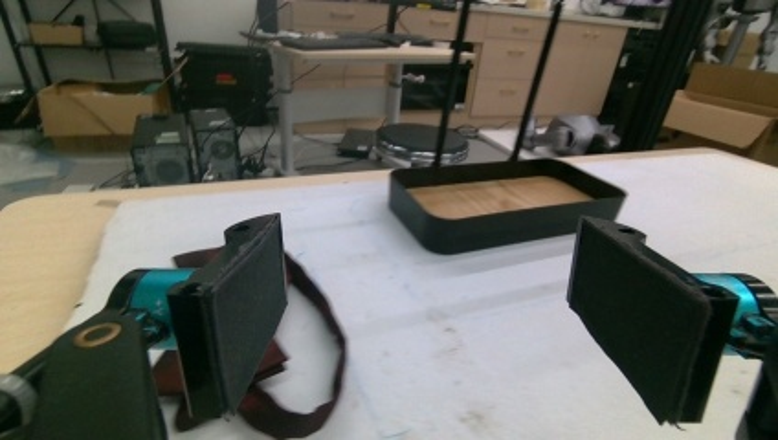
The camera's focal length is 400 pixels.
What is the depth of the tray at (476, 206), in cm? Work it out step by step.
Physical span ≈ 19.7 cm
Edge pixels: (395, 213), (624, 197)
Span in the image = √((624 − 395)² + (213 − 197)²) = 230 px
Distance from the camera = focal length × physical span / span in the image = 400 × 19.7 / 230 = 34.3 cm
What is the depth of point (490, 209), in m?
0.350
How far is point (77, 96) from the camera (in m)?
1.951
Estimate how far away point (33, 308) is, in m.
0.241
